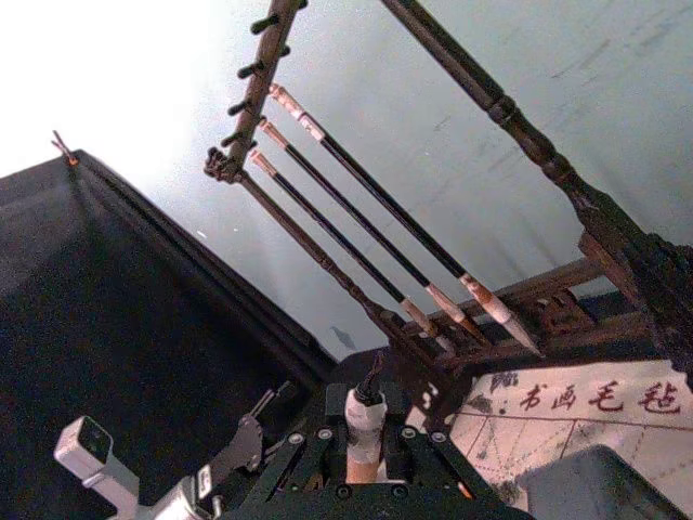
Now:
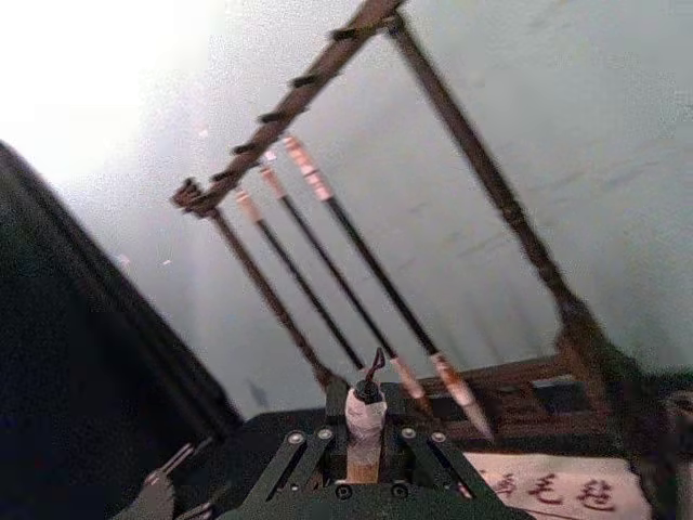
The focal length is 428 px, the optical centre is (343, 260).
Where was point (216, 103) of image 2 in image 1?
[229, 66]
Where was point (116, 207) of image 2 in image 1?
[181, 188]
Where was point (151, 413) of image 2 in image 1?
[254, 366]
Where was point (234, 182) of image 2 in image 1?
[247, 143]
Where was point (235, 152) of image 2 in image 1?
[231, 113]
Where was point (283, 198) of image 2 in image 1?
[287, 148]
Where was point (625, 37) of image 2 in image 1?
out of view
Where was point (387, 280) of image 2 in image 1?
[399, 209]
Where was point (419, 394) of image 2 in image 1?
[461, 318]
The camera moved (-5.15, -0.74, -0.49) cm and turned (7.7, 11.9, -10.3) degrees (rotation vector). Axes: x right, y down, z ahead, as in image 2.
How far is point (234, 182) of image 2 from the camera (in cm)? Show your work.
Same point in image 1: (247, 143)
Lens distortion: small
Corrected for the turn = (247, 143) rotated by (-7.7, -11.9, 10.3) degrees = (171, 174)
Disparity in x = 171 - 234 = -63 px
Pixels from centre = 171 - 343 = -172 px
Depth = (focal length × move right - pixels from centre × move ahead) / disparity = (428 × (-5.15) - (-172) × (-0.49)) / (-63) = (-2204.2 - 84.28) / (-63) = -2288.48 / (-63) = 36.3 cm
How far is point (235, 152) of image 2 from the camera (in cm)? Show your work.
Same point in image 1: (231, 113)
Lens distortion: small
Corrected for the turn = (231, 113) rotated by (-7.7, -11.9, 10.3) degrees = (161, 141)
Disparity in x = 161 - 235 = -74 px
Pixels from centre = 161 - 343 = -182 px
Depth = (focal length × move right - pixels from centre × move ahead) / disparity = (428 × (-5.15) - (-182) × (-0.49)) / (-74) = (-2204.2 - 89.18) / (-74) = -2293.38 / (-74) = 31.0 cm
